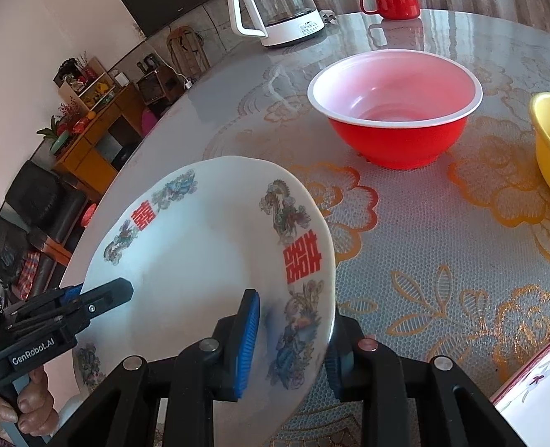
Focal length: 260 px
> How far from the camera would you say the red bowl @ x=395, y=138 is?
Around 12.0 cm.
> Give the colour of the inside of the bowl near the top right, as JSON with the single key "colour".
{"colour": "pink"}
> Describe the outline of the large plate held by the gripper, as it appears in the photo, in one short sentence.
The plate looks like a tilted oval.
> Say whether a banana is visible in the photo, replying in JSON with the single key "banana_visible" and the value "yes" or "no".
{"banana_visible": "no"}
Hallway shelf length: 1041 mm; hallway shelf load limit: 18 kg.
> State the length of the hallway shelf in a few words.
1041 mm
